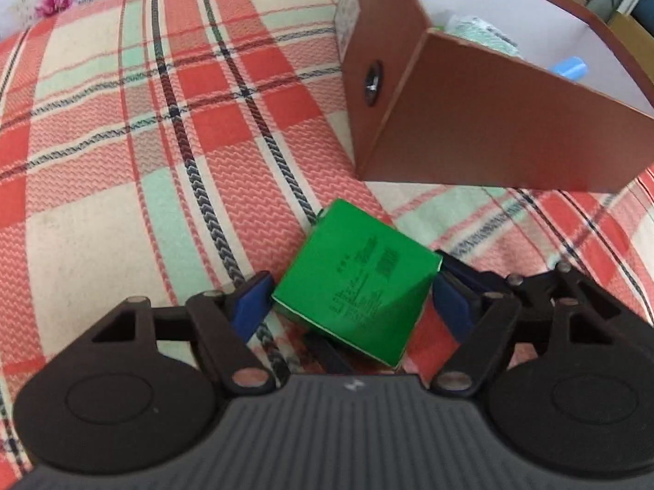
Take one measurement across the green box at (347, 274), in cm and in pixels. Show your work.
Actual size: about 5.5 cm
Edge pixels: (301, 248), (419, 316)
Apparent size = sqrt((419 - 301)^2 + (316 - 248)^2) = 136 px
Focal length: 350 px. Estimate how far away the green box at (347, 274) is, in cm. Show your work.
Distance from the camera = focal length * actual size / apparent size = 350 * 5.5 / 136 = 14.2 cm
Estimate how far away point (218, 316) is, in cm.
8.5
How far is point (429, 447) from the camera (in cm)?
4.3
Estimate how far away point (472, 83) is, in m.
0.137
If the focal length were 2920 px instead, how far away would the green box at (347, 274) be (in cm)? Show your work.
Distance from the camera = focal length * actual size / apparent size = 2920 * 5.5 / 136 = 118.1 cm
